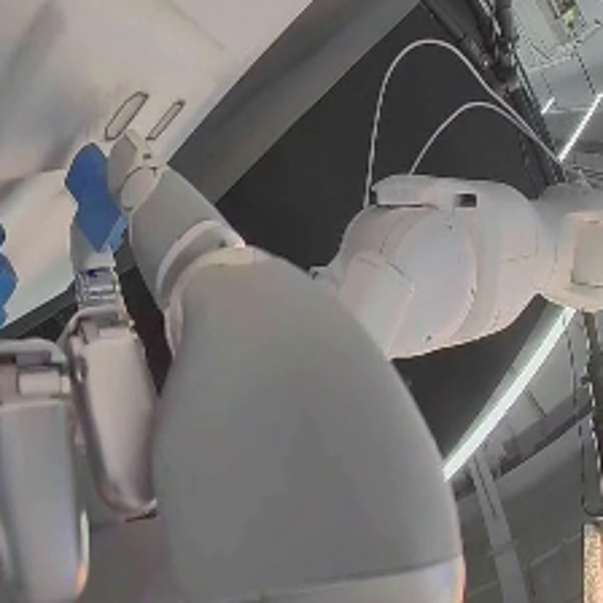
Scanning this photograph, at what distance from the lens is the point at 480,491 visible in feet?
8.226

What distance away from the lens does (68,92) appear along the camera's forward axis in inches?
3.65

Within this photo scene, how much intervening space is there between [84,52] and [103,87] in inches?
0.83

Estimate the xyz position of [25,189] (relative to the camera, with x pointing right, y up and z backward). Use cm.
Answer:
(-11.1, 3.8, -11.7)

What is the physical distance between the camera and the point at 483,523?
2524 millimetres

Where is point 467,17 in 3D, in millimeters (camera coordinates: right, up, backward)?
(366, 443, -645)

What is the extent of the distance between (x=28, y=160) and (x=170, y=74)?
0.071m

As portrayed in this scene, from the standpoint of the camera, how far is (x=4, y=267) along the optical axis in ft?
0.427

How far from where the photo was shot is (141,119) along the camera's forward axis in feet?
0.476

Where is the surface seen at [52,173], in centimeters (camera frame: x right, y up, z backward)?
(-10.4, 4.6, -12.7)

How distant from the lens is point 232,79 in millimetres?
212

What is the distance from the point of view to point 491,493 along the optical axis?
2.443 m

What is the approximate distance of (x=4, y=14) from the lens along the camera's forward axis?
0.176 feet

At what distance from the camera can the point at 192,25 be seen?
0.126 metres
